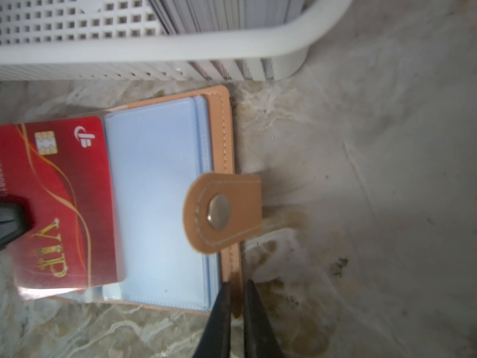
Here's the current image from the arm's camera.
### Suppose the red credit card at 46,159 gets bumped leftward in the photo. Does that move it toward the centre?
No

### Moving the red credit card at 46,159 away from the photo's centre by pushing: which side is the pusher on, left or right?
Right

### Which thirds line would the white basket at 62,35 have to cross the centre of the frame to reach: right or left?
Right

